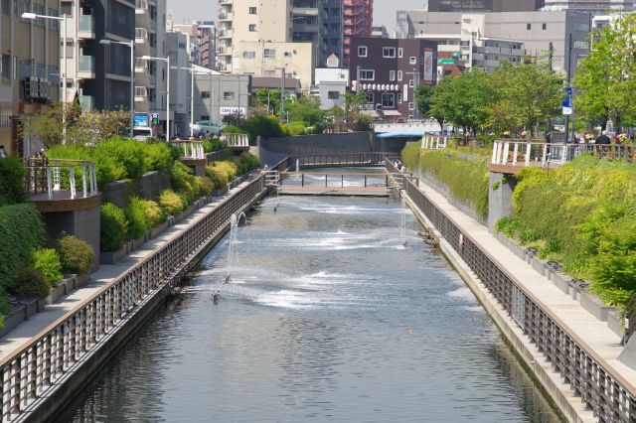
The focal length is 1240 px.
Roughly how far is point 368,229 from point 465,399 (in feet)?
134

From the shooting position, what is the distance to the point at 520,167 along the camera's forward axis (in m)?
54.1

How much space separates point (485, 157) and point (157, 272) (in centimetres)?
3654

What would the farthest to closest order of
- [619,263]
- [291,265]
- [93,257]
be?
[291,265] → [93,257] → [619,263]

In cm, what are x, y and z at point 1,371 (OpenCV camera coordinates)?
(-556, 282, 2177)

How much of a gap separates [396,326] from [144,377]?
396 inches

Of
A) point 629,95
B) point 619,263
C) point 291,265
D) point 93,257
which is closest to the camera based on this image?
point 619,263

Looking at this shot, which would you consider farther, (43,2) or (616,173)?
(43,2)

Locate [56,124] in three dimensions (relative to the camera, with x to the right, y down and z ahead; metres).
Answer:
(-13.16, -4.37, 62.22)

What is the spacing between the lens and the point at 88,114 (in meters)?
70.8

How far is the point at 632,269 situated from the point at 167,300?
17.8 meters

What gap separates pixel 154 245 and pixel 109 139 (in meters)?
14.2

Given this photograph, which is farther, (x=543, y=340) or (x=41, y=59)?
(x=41, y=59)

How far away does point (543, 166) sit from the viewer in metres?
53.6

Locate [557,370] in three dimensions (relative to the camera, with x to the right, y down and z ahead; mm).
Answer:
(5515, 3665, 28453)

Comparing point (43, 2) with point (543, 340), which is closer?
point (543, 340)

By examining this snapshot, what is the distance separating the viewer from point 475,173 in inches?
2660

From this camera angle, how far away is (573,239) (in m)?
40.7

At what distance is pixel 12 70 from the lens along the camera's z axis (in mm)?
70812

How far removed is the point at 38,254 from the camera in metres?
35.2

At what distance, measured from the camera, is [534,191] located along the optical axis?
50.1 m

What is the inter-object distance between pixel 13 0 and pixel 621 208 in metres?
45.0

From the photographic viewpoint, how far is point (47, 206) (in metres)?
37.9
